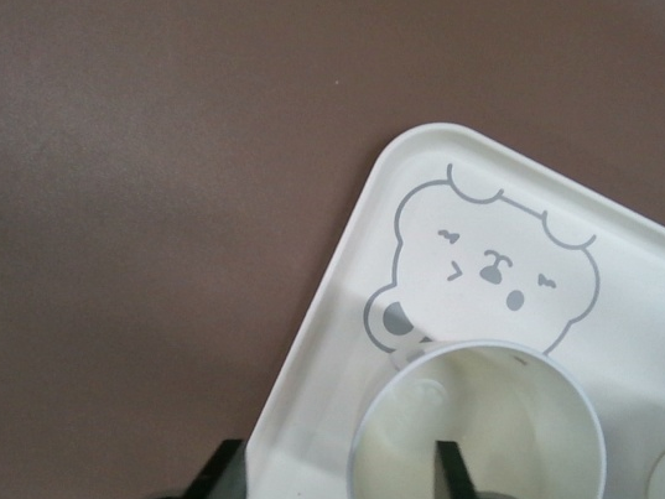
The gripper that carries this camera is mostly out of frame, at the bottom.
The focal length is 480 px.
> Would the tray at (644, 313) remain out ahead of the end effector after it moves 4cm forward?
yes
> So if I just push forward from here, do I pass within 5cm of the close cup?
no
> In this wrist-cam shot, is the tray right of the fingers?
yes
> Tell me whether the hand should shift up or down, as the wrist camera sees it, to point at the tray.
up
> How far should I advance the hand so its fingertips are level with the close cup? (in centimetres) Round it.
approx. 3cm
